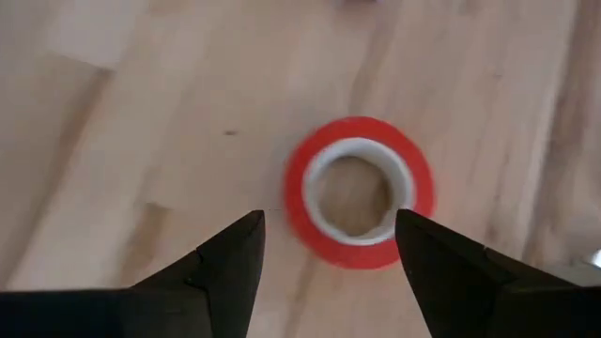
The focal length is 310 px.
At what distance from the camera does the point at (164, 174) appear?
15.0 centimetres.

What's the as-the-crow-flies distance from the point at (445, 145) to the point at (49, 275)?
20.3 centimetres.

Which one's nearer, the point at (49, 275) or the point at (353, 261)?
The point at (353, 261).

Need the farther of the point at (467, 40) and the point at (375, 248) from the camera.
The point at (467, 40).

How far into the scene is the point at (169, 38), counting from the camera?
16.3 centimetres.

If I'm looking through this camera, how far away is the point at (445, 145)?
14.9 centimetres.

